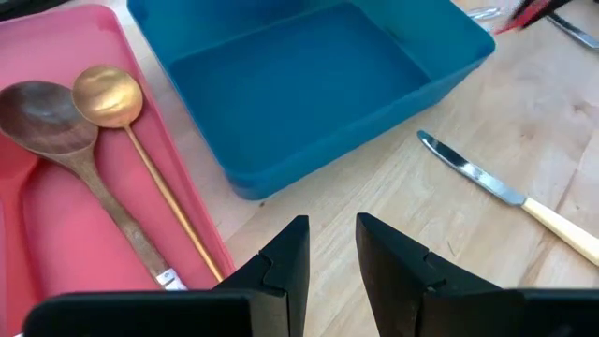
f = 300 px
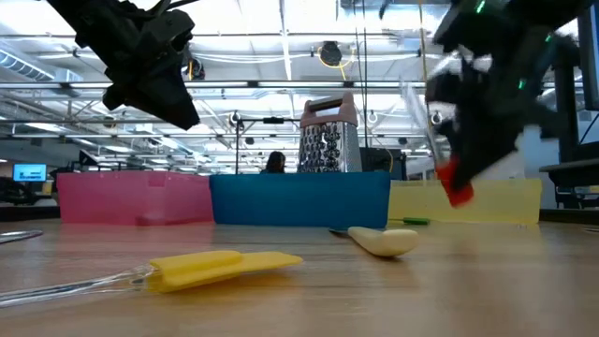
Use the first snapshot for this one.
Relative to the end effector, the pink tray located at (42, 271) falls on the left.
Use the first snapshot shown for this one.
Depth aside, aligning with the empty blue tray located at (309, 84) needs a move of 0.004 m left and 0.034 m up.
